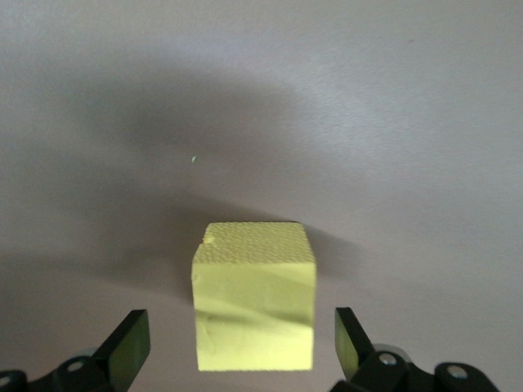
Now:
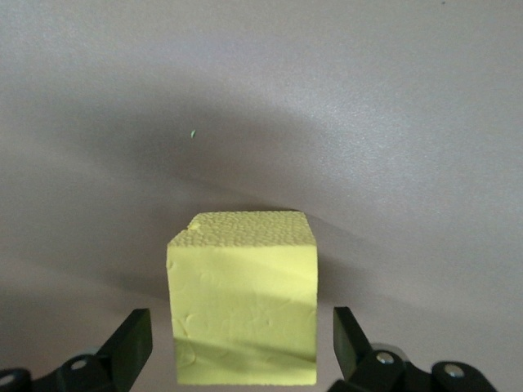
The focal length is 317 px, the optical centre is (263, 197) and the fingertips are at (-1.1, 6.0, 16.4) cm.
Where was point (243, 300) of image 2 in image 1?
[255, 307]
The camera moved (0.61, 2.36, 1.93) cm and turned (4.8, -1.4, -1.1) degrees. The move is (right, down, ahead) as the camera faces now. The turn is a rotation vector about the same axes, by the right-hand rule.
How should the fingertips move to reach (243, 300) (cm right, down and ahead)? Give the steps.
Match in image 1: (255, 307)
Lens distortion: small
Corrected for the turn = (255, 307) rotated by (-4.8, 1.4, 1.1) degrees = (260, 338)
Parallax in y = 338 - 300 = 38 px
Pixels from centre = 338 - 197 = 141 px
Depth = (focal length * move down - pixels from centre * move ahead) / parallax = (317 * 2.36 - 141 * 1.93) / 38 = (748.12 - 272.13) / 38 = 475.99 / 38 = 12.5 cm
Right of the camera = (x - centre x) * depth / focal length = (243 - 263) * 12.5 / 317 = -0.8 cm
Down from the camera = (y - centre y) * depth / focal length = (300 - 197) * 12.5 / 317 = 4.1 cm
From the fingertips = (right, down, depth) - fingertips = (-0.8, 4.1, 12.5) - (-1.1, 6.0, 16.4) = (0.3, -1.9, -3.9) cm
Between the fingers? no
